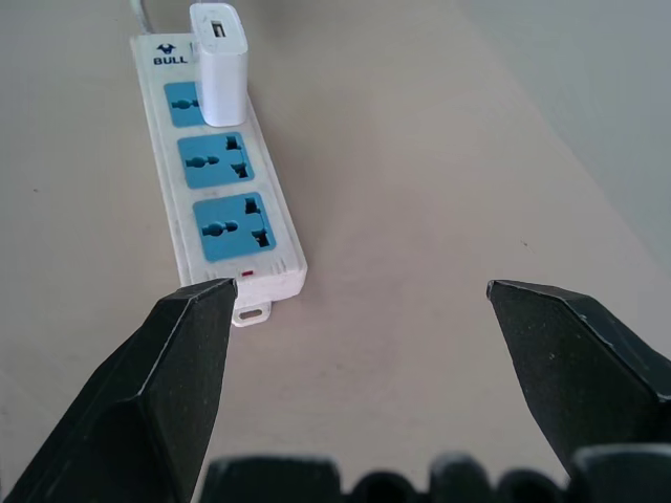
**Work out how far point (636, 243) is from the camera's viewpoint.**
around 31.2 cm

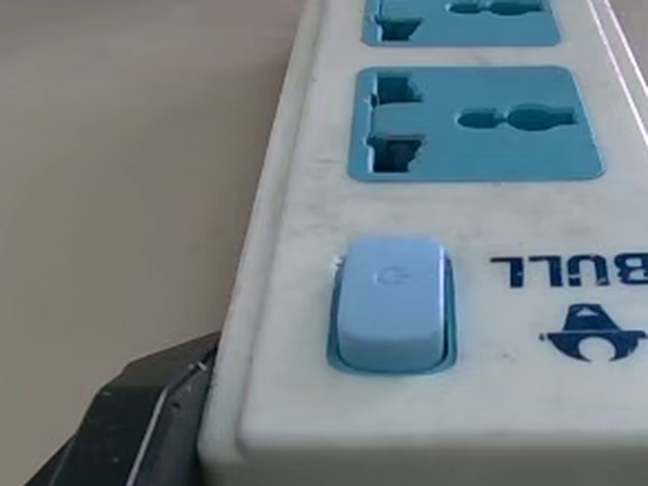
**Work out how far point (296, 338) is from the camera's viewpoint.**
around 8.9 cm

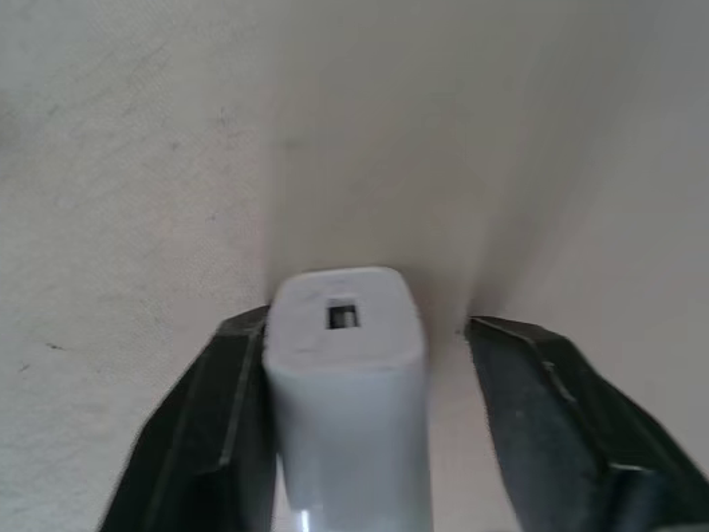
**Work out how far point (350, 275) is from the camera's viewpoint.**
around 9.7 cm

